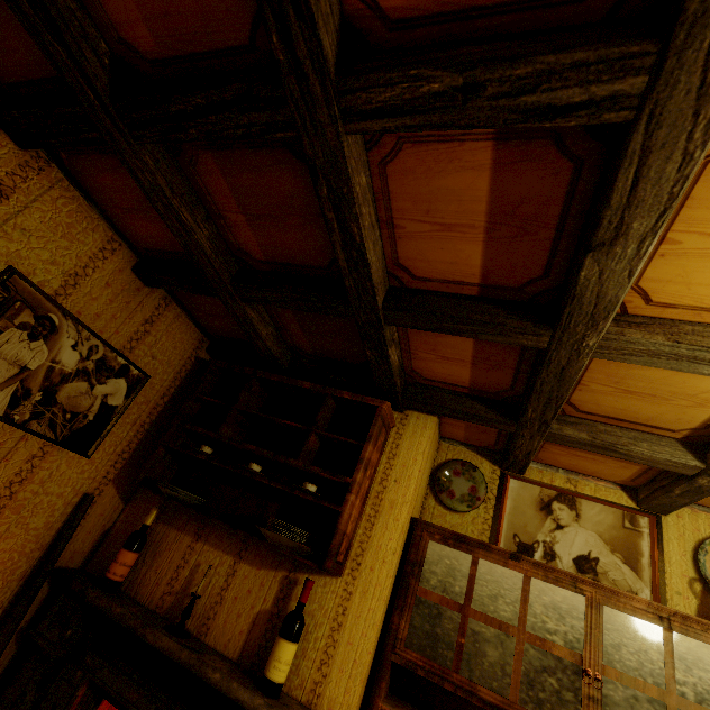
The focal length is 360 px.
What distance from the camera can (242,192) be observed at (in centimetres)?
151

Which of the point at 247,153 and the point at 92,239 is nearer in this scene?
the point at 247,153

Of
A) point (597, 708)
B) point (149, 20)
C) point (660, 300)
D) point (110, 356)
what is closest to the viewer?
point (149, 20)

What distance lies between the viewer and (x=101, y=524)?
2317 millimetres

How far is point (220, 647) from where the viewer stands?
188 centimetres

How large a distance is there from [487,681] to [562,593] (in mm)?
541

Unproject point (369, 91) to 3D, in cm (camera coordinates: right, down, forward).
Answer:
(4, -67, 92)

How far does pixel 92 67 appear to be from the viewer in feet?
3.83

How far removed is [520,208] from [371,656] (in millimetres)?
2103

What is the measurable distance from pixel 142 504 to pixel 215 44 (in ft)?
8.47

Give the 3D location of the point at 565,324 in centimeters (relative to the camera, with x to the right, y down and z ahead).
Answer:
(76, -11, 130)

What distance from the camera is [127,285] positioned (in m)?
2.19

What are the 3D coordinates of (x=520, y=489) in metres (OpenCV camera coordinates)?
(1.17, 0.94, 2.53)

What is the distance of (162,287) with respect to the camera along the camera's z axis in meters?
2.23

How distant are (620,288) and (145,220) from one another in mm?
2160

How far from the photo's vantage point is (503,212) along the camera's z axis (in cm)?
118

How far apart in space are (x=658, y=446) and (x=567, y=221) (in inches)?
55.8

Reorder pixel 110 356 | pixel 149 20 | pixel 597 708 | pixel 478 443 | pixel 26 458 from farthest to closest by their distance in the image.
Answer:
pixel 478 443 > pixel 110 356 > pixel 26 458 > pixel 597 708 > pixel 149 20

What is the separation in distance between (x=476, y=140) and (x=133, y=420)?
2506 mm

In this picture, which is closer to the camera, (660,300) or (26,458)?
(660,300)

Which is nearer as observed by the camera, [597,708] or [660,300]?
[660,300]

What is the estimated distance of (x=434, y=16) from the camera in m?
0.85

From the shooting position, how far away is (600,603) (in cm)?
176
